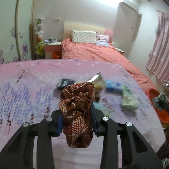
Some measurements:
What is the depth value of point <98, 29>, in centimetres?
around 191 cm

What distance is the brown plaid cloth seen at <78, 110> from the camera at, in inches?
around 4 in

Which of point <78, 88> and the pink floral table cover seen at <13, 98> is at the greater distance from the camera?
the pink floral table cover seen at <13, 98>

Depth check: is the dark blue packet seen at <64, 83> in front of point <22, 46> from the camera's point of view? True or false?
true

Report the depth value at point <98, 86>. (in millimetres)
around 286 mm

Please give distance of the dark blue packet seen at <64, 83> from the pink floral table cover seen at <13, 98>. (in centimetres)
around 21 cm

